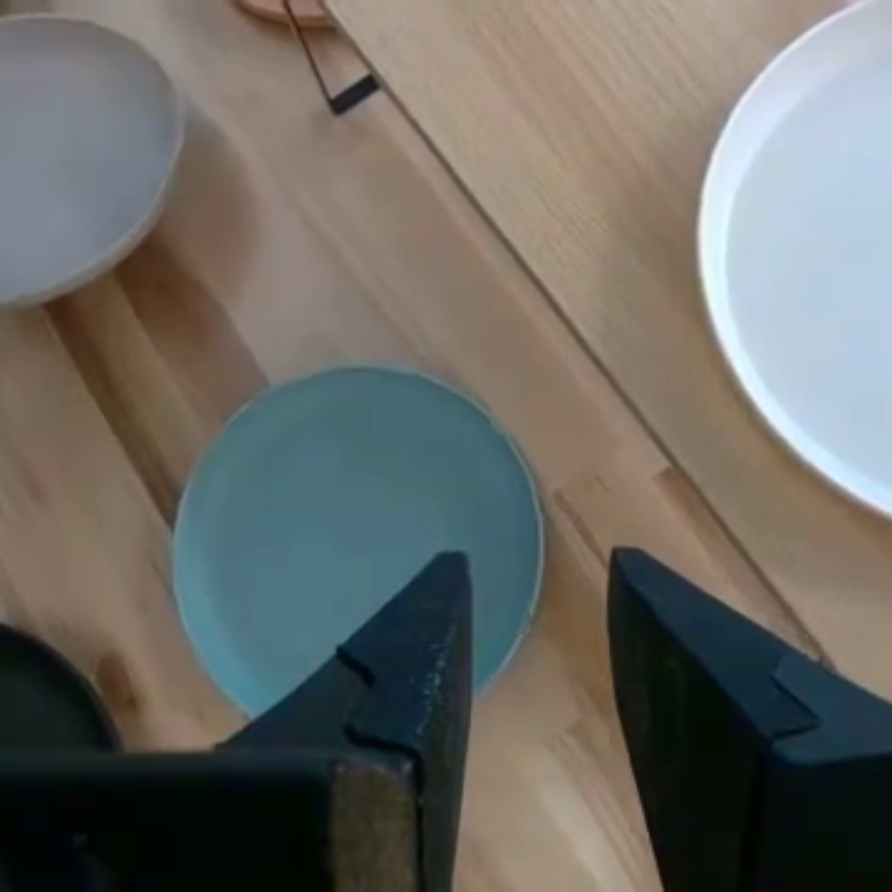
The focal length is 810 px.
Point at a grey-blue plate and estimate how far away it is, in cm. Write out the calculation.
Position in the image: (360, 474)
Edge pixels: (173, 555), (538, 515)
Size in pixels = √((538 - 173)² + (555 - 515)²) = 367 px
Real size ≈ 18.7 cm
Distance from the camera = focal length · real size / size in pixels = 810 · 18.7 / 367 = 41.3 cm
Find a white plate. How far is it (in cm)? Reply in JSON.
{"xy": [8, 169], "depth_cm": 47.4}
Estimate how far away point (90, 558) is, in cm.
43.1
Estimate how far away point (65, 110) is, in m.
0.47
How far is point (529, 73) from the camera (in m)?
0.29
